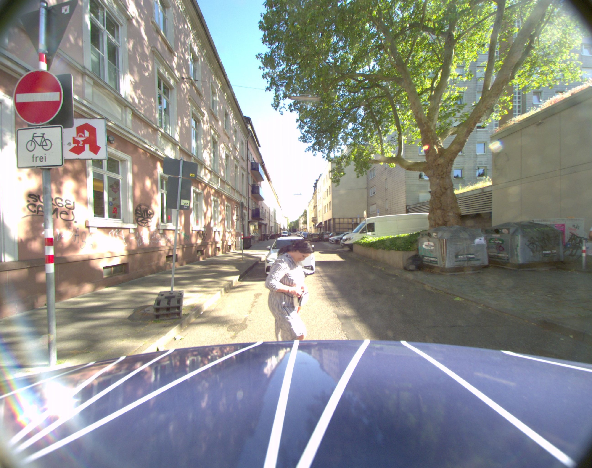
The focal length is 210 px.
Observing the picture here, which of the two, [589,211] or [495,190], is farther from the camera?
[495,190]

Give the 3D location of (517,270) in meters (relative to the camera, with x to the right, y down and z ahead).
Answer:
(7.48, 1.16, 7.06)

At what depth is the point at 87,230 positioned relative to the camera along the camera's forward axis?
4.74 m

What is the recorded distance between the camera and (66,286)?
14.2 feet

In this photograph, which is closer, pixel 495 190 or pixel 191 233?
pixel 191 233

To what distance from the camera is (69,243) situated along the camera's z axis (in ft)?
14.6

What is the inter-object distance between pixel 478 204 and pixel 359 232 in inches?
370

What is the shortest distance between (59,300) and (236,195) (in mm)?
14374

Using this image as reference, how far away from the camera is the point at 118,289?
18.2 feet

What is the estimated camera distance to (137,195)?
6.42 m

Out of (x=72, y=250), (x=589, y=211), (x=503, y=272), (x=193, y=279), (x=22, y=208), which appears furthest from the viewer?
(x=589, y=211)

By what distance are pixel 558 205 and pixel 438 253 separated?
27.7 ft

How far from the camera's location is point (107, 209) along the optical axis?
5.62 metres

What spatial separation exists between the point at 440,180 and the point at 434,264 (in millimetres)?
6180

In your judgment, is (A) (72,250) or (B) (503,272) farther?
(B) (503,272)

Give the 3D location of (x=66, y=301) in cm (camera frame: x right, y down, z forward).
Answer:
(-476, 134, 429)

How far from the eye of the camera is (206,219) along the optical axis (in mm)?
11540

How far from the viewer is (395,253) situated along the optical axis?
8807mm

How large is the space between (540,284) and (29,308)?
1188 cm

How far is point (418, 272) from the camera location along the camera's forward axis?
781cm

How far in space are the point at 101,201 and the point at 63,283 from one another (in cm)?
220

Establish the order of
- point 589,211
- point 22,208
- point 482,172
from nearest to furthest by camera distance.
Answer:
point 22,208, point 589,211, point 482,172

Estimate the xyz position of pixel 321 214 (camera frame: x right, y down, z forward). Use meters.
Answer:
(5.62, -4.96, 47.32)
